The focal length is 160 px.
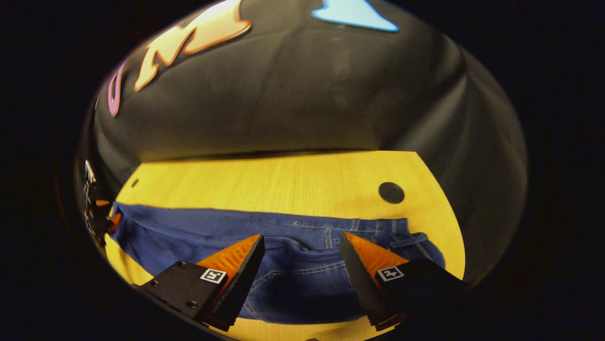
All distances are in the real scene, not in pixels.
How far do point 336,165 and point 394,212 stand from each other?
0.15 meters

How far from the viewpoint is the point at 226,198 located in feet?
0.78

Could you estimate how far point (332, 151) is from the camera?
0.32 m

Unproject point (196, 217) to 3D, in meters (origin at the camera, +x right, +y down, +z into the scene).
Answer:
(-0.181, 0.083, 0.202)

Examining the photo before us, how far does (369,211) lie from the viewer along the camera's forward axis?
205 mm

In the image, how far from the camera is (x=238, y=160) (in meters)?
0.32

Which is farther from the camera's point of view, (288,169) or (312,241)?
(288,169)

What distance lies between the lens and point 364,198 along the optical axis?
0.732 feet

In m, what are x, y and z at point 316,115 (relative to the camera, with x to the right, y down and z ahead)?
(0.023, -0.110, 0.234)

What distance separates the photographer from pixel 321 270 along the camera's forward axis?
0.480 ft

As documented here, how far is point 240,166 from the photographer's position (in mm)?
300

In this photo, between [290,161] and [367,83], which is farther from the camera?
[290,161]

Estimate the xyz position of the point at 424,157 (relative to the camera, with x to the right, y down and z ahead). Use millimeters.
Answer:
(322, -50, 300)

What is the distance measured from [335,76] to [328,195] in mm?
210

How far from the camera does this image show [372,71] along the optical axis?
0.527ft

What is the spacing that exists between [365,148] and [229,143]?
28.5 cm

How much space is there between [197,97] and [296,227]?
29.8cm

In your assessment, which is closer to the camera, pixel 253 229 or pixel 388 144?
pixel 253 229

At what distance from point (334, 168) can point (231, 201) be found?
19.6 cm

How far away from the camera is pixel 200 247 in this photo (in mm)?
162

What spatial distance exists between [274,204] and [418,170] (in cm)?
30.2
